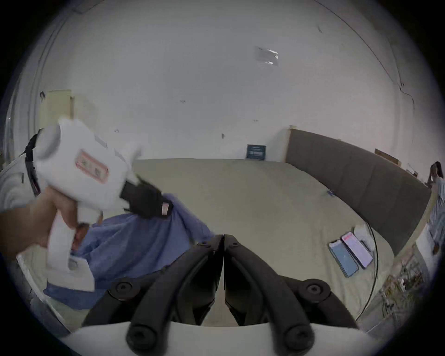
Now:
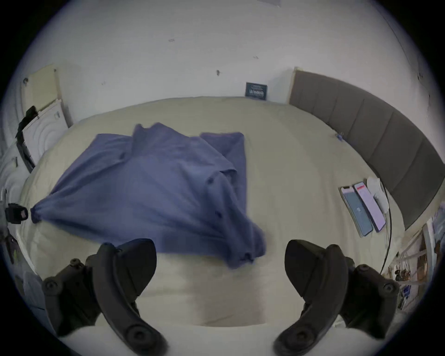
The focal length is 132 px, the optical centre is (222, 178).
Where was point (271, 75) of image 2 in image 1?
[269, 135]
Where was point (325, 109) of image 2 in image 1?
[318, 167]
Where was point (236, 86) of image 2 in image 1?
[238, 149]
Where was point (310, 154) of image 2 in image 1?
[304, 221]
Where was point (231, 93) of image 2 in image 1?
[233, 155]
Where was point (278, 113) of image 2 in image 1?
[276, 176]
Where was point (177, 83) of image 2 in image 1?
[184, 143]
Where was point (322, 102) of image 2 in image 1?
[316, 160]
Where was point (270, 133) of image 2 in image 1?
[269, 203]
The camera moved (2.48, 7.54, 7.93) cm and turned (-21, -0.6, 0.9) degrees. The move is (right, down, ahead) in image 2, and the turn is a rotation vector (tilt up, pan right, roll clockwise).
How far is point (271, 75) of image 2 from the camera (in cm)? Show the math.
In image 1: (269, 135)
Lens distortion: too large to triangulate
Depth ≈ 78.4 cm
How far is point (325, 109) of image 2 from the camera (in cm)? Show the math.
In image 1: (318, 167)
Lens distortion: too large to triangulate
Depth ≈ 54.3 cm
